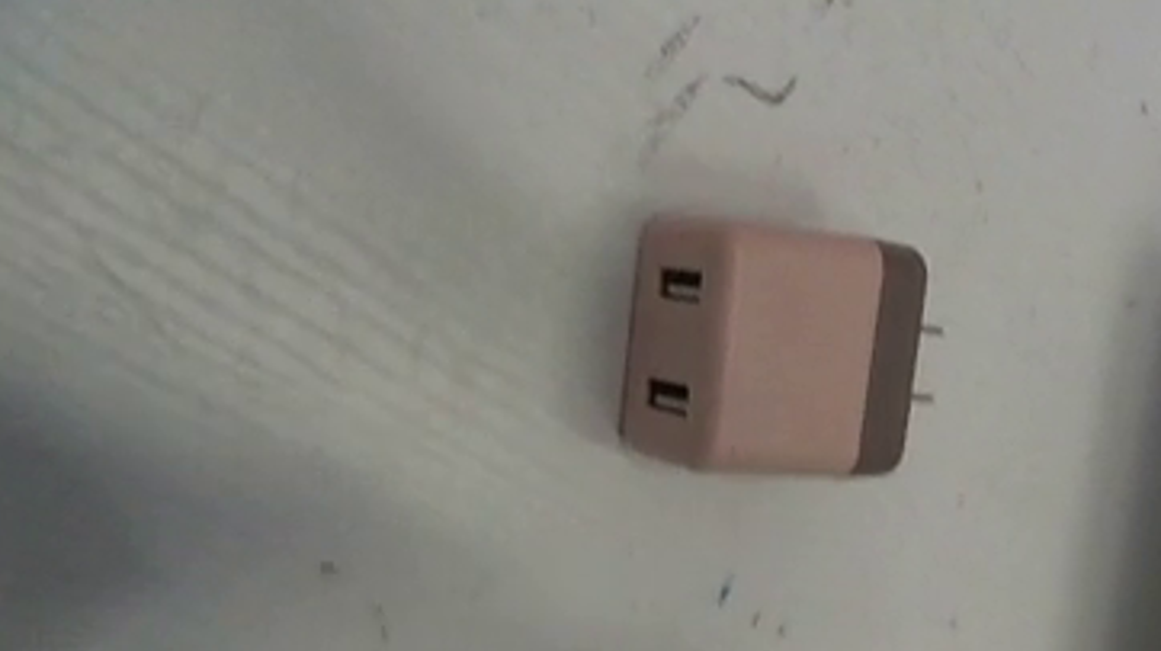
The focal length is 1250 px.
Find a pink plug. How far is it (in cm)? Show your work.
Position in the image: (774, 351)
Opposite edges: (626, 333), (915, 369)
Apparent size = √((915 - 626)² + (369 - 333)²) = 291 px
Real size ≈ 5.0 cm
Depth = focal length · real size / apparent size = 1250 · 5.0 / 291 = 21.5 cm
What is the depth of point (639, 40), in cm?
19.9
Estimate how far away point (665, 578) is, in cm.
22.4
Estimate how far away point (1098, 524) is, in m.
0.311
